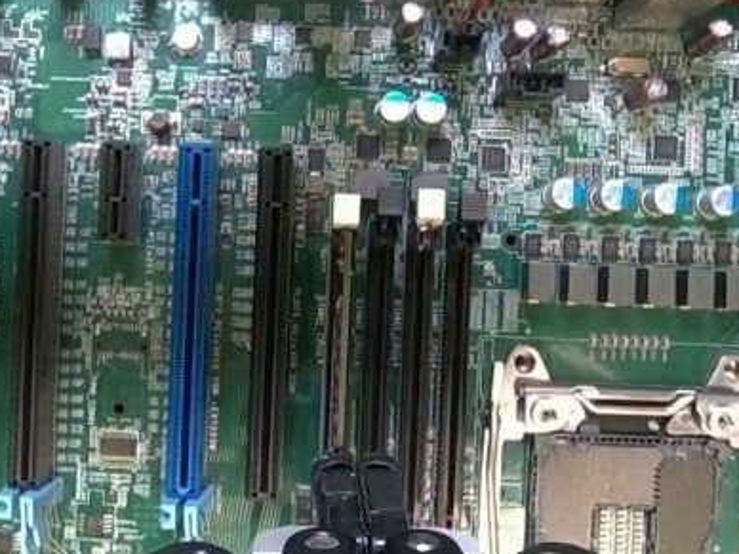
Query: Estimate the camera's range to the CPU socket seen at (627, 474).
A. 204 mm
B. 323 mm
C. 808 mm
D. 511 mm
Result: A
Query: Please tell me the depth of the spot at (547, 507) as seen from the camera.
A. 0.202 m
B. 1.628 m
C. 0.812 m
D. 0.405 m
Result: A
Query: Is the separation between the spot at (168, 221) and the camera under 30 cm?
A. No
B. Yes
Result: B
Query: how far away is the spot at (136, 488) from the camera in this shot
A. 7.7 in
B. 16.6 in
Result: A
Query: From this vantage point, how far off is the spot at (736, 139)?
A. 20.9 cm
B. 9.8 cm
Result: A
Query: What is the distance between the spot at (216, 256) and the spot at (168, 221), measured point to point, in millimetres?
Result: 16 mm.
